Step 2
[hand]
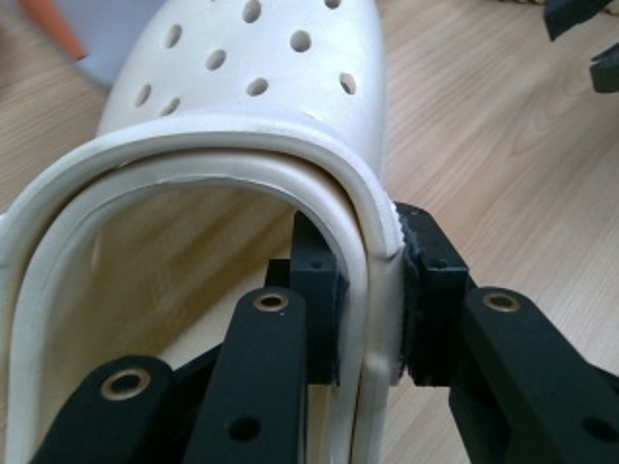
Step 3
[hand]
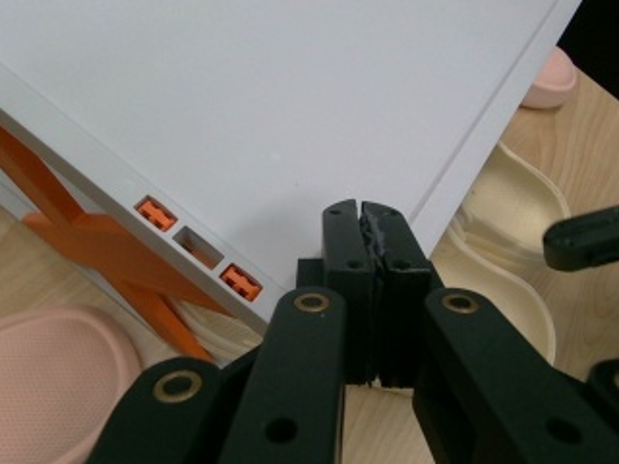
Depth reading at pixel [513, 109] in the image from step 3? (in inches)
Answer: 6.9
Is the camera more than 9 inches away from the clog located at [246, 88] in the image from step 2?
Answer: Nope
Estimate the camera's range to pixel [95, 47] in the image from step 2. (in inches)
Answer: 8.7
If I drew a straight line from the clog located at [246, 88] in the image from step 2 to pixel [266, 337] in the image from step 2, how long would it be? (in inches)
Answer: 2.8
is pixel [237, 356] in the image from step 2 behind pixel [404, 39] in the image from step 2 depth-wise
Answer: Nope
